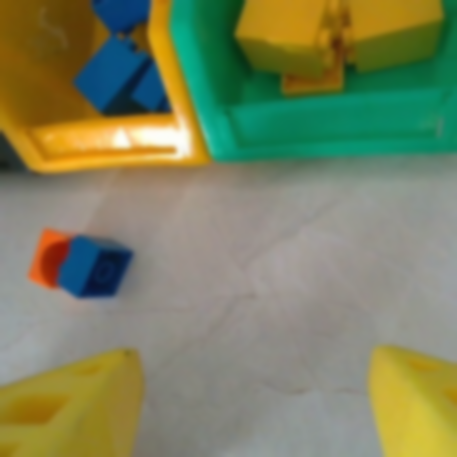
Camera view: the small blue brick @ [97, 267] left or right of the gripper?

Left.

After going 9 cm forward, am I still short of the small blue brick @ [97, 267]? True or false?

True.

